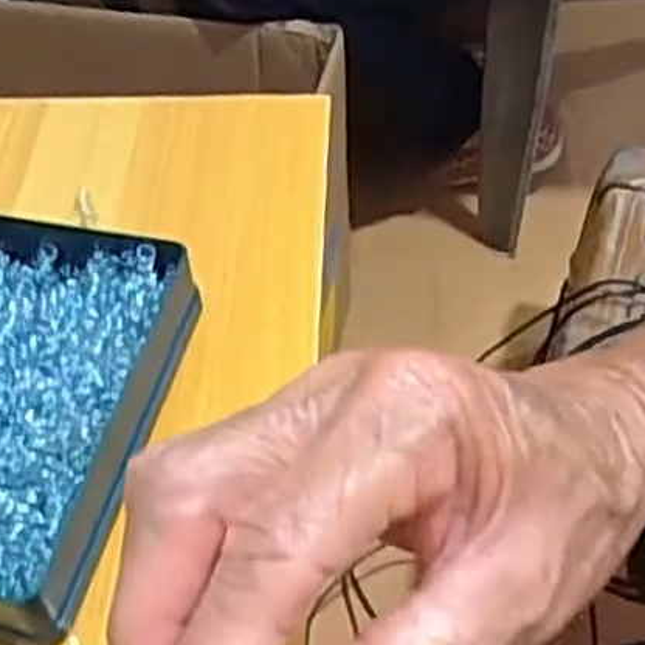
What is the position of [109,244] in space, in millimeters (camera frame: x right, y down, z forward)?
(-81, -30, 399)

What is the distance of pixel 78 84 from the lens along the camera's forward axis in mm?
883

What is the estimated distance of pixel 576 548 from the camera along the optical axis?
0.225 metres

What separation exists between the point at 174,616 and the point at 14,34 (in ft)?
2.469

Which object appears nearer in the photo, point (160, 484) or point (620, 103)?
point (160, 484)

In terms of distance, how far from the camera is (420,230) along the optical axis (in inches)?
42.61

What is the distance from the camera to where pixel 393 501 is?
0.673 ft

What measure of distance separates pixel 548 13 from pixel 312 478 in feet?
2.542

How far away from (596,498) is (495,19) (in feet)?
2.582

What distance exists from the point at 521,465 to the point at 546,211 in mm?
930

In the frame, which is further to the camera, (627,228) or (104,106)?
(627,228)

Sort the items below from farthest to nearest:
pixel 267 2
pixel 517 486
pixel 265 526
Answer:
pixel 267 2
pixel 517 486
pixel 265 526

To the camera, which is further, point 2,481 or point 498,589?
point 2,481

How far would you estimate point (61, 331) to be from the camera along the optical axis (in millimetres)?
377

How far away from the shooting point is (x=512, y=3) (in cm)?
92.3

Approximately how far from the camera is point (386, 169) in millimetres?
1057

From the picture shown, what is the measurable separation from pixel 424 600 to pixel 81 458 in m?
0.164

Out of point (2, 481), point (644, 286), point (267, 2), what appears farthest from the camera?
point (267, 2)

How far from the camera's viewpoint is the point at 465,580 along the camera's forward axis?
0.216 metres

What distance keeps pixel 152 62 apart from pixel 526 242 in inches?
17.47

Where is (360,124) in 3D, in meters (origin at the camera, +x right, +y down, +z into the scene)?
(0.035, -0.184, 0.973)

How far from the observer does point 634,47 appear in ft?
4.294

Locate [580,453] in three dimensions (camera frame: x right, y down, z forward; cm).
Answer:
(5.6, 2.8, 23.1)
